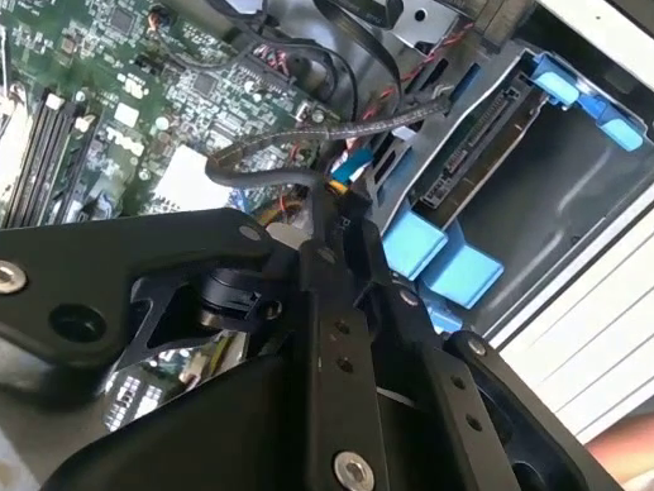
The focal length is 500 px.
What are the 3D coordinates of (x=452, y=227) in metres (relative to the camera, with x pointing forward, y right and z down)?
(0.227, 0.056, -0.008)

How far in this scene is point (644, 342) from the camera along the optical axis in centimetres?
42.1

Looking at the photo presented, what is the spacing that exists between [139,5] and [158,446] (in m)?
0.300

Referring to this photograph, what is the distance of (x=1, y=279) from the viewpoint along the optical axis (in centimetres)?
6.8

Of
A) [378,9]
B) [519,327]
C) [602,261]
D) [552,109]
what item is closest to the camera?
[378,9]

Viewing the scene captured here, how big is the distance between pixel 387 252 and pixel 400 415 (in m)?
0.126

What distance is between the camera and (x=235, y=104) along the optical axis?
0.321 m

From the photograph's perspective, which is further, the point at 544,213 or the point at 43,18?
the point at 43,18

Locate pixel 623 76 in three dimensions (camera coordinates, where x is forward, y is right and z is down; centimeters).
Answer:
(17.1, 10.1, -5.8)

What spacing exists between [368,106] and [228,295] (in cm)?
21.4

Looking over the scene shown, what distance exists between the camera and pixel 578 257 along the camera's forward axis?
199mm

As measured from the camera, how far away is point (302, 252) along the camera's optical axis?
0.118 m

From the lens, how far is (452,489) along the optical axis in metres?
0.075

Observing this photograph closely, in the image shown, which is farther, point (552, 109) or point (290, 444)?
point (552, 109)

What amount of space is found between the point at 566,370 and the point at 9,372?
0.462 meters

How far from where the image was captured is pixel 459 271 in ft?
0.712

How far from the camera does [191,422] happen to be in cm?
7.0
